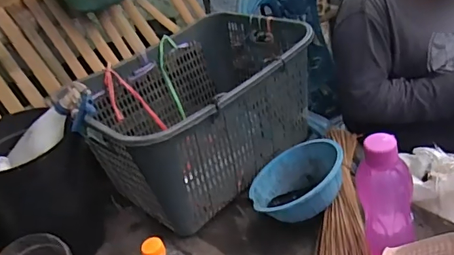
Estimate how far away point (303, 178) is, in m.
0.959
